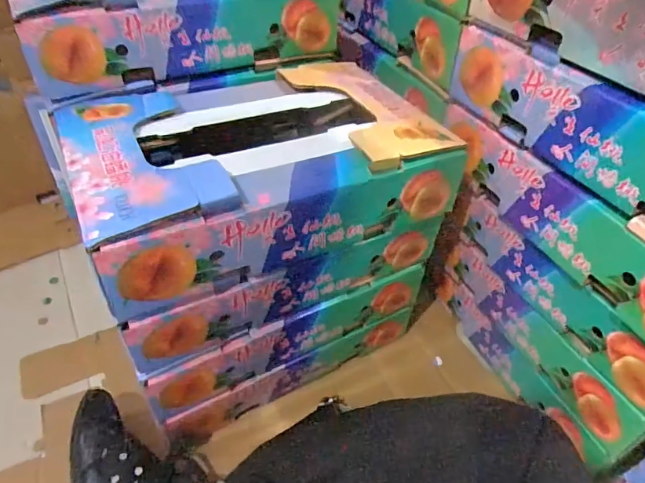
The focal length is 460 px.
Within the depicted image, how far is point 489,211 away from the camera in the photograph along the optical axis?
0.607 m

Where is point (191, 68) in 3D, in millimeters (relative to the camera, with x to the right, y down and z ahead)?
(-170, -224, 600)

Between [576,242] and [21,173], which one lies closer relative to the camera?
[576,242]

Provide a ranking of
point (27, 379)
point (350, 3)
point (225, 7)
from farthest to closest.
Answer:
point (350, 3)
point (27, 379)
point (225, 7)

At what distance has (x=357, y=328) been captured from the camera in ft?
2.244

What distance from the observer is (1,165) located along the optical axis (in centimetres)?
104.7

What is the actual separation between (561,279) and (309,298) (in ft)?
0.967

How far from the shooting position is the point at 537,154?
50.0 centimetres

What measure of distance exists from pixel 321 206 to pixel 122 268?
19.0 cm

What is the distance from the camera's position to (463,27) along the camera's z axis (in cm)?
53.9

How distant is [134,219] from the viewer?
0.379m

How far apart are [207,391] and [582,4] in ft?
1.844

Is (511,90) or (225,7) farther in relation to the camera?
(225,7)

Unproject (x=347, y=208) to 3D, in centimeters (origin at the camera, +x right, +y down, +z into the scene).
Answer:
(2.5, -3.4, 47.8)

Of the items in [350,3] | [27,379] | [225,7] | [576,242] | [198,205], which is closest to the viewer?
[198,205]

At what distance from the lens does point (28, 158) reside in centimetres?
105.3

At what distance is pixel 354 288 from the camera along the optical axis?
0.603 meters

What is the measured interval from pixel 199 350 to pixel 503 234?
401 mm

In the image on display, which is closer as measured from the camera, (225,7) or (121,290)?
(121,290)

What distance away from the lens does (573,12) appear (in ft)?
1.384

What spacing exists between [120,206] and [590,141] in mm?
434

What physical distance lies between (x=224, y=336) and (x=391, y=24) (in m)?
0.508

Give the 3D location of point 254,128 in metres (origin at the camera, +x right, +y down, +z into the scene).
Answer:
(-0.081, -0.135, 0.553)
